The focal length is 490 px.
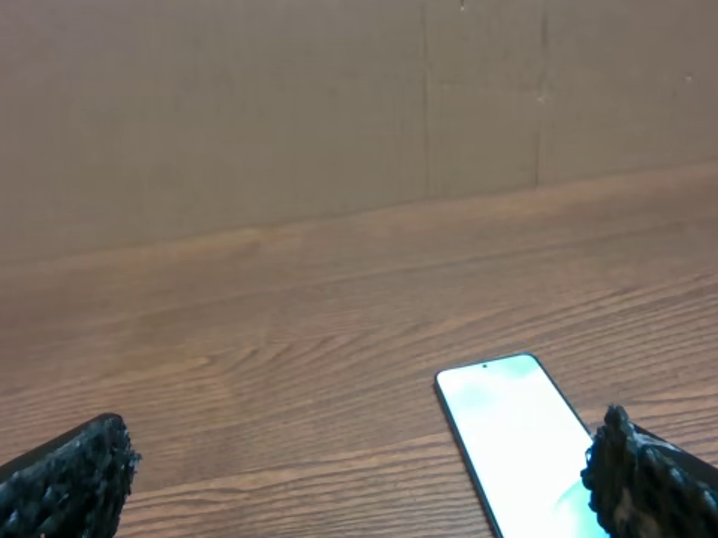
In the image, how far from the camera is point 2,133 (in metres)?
0.546

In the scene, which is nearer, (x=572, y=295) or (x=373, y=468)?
(x=373, y=468)

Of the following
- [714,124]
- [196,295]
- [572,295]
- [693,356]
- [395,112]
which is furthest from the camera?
[714,124]

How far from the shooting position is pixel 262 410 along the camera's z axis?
347 millimetres

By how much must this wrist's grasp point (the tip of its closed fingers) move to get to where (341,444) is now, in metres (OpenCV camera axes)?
(-0.012, 0.079, 0.217)

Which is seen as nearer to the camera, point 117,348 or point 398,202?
point 117,348

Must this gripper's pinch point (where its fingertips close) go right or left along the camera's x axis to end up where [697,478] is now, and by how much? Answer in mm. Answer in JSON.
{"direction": "right", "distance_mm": 49}

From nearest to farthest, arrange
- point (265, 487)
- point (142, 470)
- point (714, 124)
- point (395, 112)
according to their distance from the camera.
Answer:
point (265, 487) → point (142, 470) → point (395, 112) → point (714, 124)

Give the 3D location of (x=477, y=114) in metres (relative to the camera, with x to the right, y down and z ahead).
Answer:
(0.147, -0.192, 0.598)

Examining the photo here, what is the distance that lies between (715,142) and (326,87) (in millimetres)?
534

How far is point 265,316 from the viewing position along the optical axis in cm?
44.8

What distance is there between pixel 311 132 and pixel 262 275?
19.1cm

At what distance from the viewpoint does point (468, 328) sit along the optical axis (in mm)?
399

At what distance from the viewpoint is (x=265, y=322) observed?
44.1 centimetres

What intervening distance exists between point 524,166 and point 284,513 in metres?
0.522

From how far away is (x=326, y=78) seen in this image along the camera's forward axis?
1.841 ft

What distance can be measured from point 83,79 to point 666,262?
629 millimetres

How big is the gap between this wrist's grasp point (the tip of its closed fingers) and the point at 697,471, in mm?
55

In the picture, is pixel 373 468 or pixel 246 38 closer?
pixel 373 468

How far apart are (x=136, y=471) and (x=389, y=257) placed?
0.306m

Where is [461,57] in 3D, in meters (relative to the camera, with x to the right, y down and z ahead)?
(0.120, -0.249, 0.567)

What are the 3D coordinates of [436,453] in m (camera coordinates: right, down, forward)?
(0.047, 0.113, 0.296)

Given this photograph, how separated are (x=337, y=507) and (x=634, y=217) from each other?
1.499ft

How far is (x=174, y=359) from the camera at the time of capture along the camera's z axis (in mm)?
409

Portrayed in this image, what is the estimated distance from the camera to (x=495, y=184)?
0.642 m

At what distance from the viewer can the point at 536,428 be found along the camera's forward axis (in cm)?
29.5

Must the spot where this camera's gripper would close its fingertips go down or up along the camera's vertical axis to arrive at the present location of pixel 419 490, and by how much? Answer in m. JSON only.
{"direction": "down", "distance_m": 0.093}
